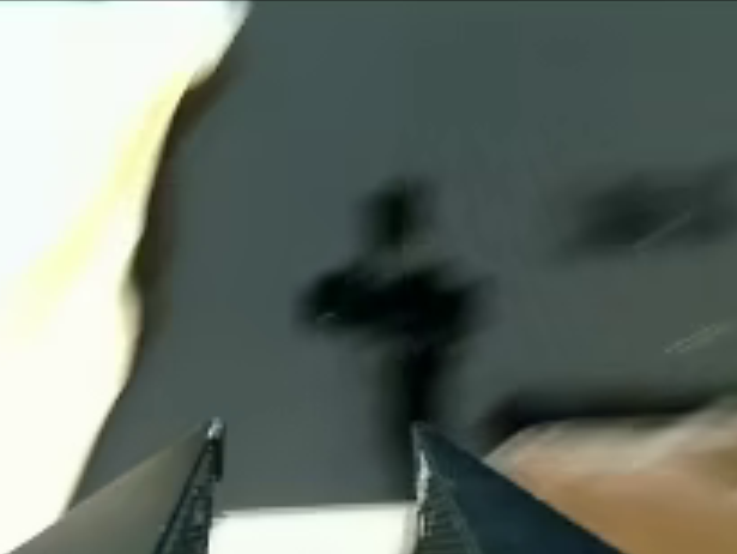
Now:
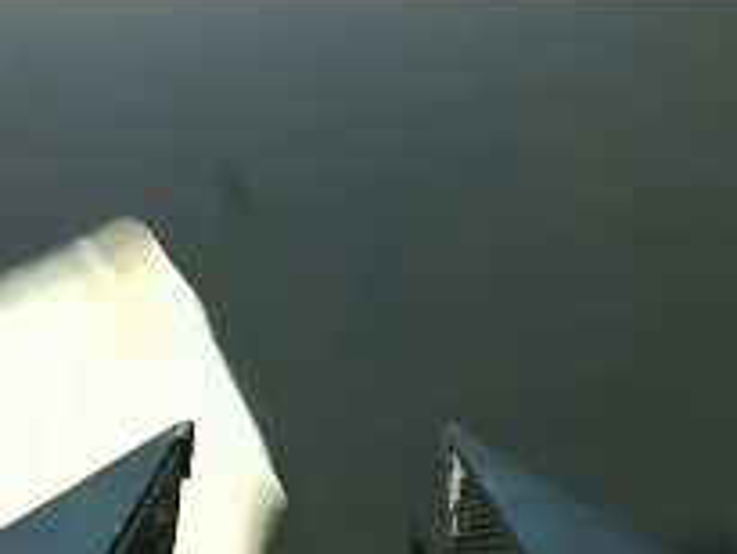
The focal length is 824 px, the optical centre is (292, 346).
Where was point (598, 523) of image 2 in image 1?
on the gripper
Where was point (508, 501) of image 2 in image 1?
on the gripper
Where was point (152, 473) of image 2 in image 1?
on the gripper
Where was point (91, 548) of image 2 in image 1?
on the gripper
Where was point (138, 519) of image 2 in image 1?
on the gripper
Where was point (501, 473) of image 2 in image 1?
on the gripper
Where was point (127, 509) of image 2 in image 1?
on the gripper
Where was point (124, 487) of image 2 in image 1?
on the gripper
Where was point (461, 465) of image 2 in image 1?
on the gripper
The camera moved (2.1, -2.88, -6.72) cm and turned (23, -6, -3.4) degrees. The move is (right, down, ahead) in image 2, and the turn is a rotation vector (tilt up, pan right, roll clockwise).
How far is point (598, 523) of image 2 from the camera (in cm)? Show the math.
Same point in image 1: it moves with the camera, so can't triangulate
Depth by eye ≈ 12.1 cm
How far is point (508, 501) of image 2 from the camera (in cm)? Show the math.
Same point in image 1: it moves with the camera, so can't triangulate
Depth by eye ≈ 12.8 cm
